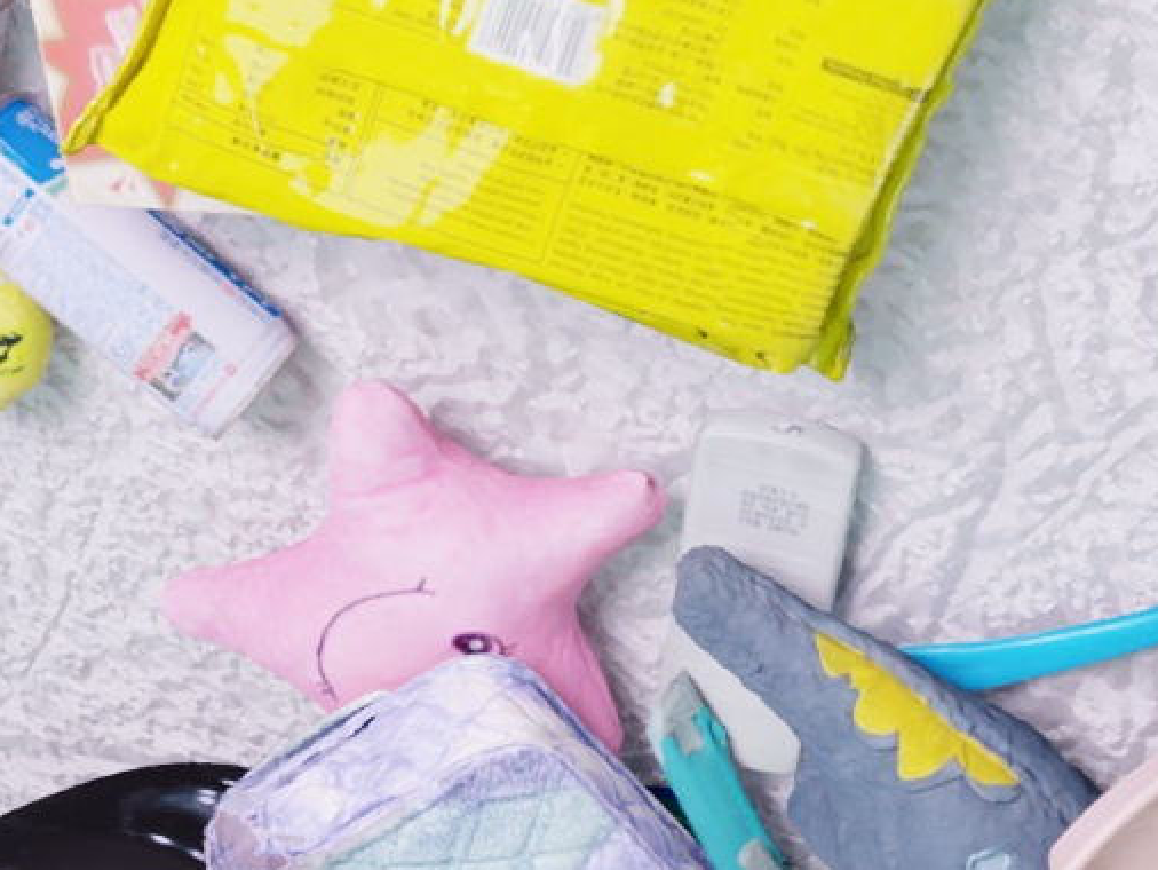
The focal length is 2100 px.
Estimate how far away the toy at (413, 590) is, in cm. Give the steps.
Edge pixels: (165, 586), (620, 746)
Real span parallel to the image plane ≈ 17.8 cm
Span in pixels = √((620 - 165)² + (746 - 586)²) = 482 px
Distance from the camera = focal length · real span / span in pixels = 2100 · 17.8 / 482 = 77.6 cm
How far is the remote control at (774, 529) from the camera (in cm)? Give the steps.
Edge pixels: (806, 420), (739, 766)
Real span parallel to the image plane ≈ 12.7 cm
Span in pixels = √((806 - 739)² + (766 - 420)²) = 352 px
Distance from the camera = focal length · real span / span in pixels = 2100 · 12.7 / 352 = 75.8 cm
